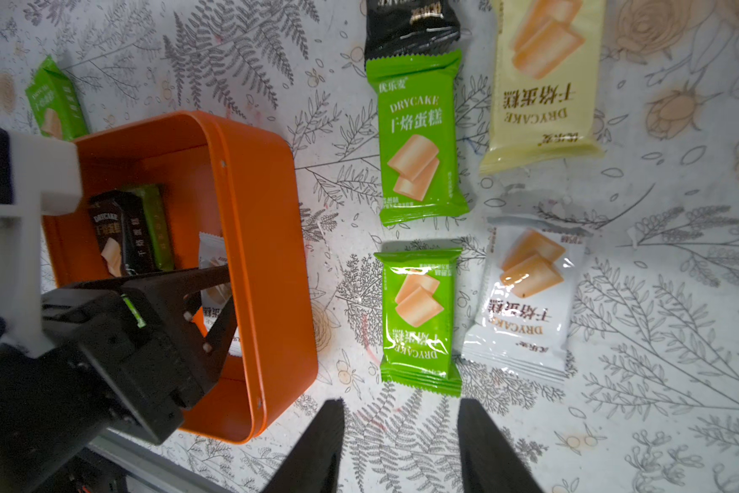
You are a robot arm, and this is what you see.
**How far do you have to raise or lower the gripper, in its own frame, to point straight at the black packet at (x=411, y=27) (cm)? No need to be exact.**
up by 12 cm

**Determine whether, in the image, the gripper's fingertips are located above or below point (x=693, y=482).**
above

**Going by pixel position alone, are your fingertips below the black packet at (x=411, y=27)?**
yes

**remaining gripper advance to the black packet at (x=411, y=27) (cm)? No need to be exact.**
12 cm

